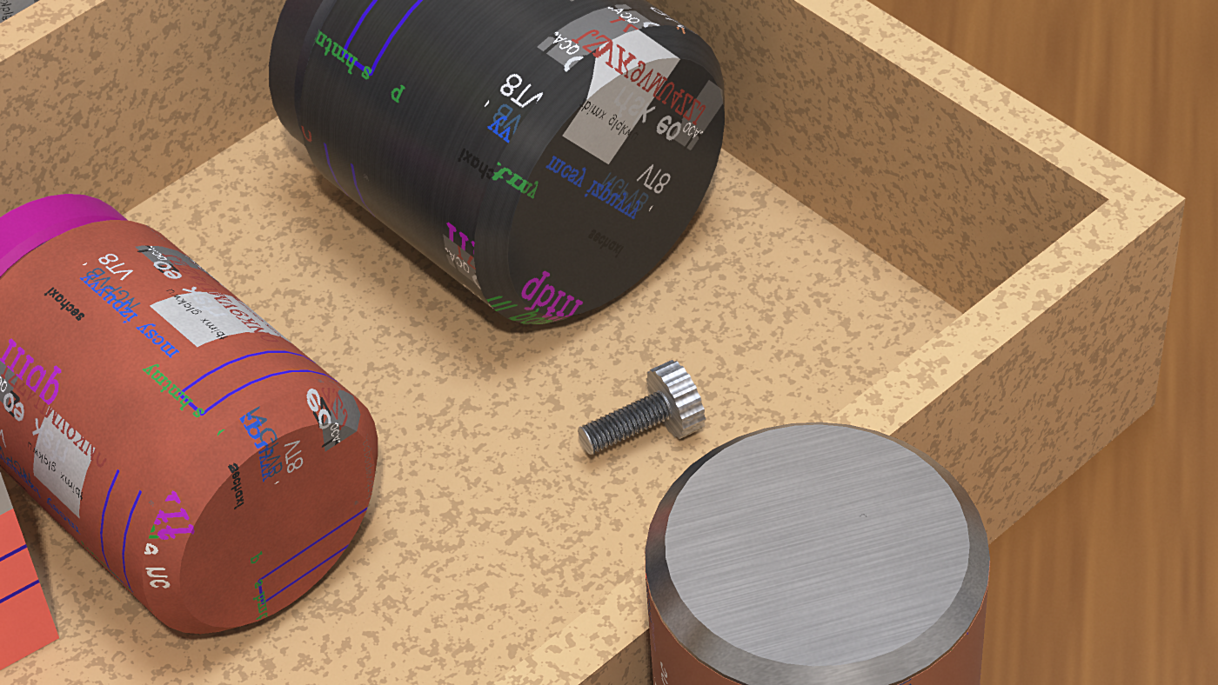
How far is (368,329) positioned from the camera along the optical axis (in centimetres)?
71.5

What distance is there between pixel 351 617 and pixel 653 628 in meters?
0.154

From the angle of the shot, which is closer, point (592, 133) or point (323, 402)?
point (323, 402)

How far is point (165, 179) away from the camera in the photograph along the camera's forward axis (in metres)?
0.753

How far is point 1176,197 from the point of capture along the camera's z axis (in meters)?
0.631

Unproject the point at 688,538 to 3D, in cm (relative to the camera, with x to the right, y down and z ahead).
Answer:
(1.5, 3.8, 51.2)

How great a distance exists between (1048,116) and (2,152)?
0.272 m

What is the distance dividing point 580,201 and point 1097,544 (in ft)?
0.506

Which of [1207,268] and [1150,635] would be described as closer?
[1150,635]

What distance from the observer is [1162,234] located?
0.632m

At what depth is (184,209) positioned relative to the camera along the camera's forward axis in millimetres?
749

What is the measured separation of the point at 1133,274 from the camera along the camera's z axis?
0.633 metres

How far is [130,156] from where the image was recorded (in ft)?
2.423

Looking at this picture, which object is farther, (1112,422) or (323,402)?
(1112,422)

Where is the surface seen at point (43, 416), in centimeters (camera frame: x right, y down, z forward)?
(-13.2, 1.7, 62.5)

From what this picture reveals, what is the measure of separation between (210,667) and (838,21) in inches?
8.85

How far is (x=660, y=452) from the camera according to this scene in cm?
68.1
